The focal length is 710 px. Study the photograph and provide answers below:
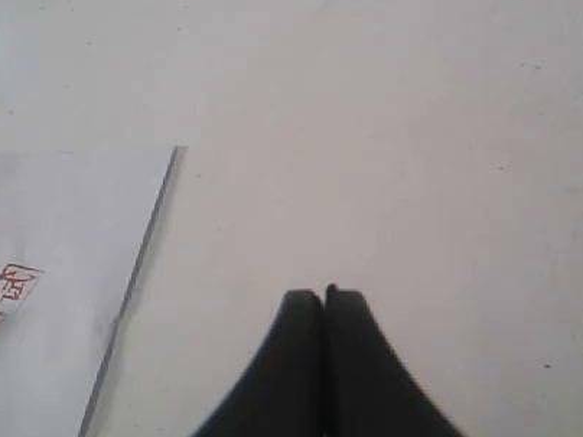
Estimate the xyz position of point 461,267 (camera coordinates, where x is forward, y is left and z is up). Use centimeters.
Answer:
(27.9, -6.6, -1.9)

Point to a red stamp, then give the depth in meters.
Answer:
(9, 290), 0.312 meters

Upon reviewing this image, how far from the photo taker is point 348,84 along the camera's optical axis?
366mm

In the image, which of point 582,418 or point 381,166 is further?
point 381,166

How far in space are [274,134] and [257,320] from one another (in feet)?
0.35

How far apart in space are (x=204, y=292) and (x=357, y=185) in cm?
8.2

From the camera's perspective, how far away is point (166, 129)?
0.37m

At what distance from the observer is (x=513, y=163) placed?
0.31 meters

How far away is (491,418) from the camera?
0.783ft

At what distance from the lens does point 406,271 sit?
28.2 cm

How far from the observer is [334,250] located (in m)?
0.29

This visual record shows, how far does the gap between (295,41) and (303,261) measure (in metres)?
0.16

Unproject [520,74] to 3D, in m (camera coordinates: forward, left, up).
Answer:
(0.350, -0.115, 0.073)

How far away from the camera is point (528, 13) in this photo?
38.3 cm

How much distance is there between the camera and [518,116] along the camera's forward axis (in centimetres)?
33.1

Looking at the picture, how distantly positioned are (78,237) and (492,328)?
7.19 inches

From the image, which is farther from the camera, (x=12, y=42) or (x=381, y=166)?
(x=12, y=42)

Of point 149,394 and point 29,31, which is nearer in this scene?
point 149,394
